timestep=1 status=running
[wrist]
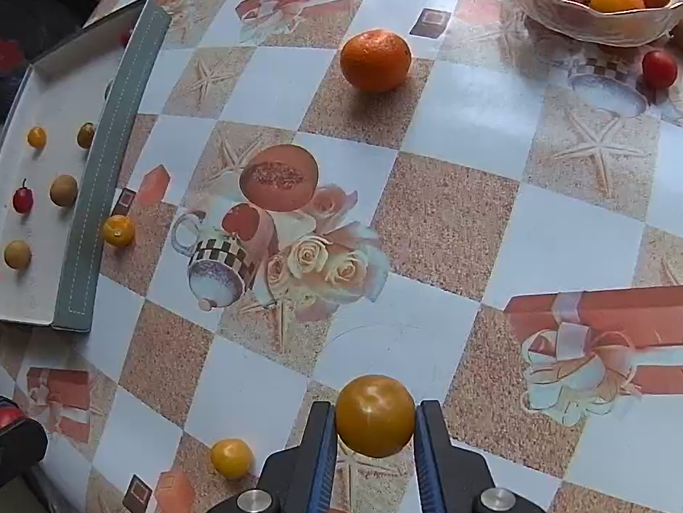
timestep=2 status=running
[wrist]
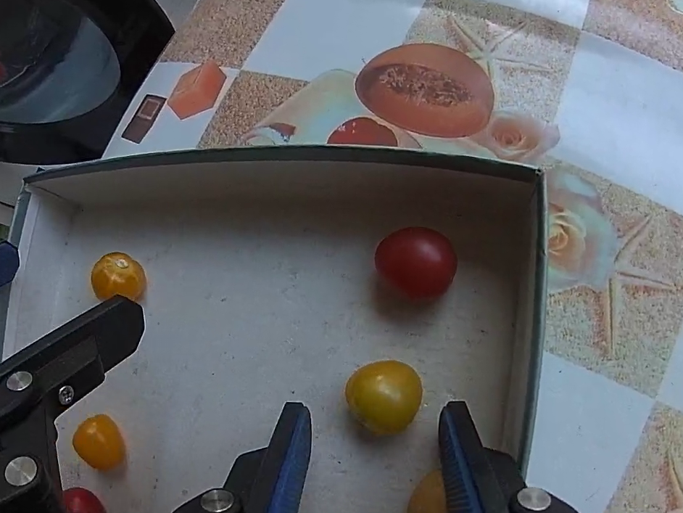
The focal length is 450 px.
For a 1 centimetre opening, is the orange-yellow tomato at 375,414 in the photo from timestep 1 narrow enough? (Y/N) N
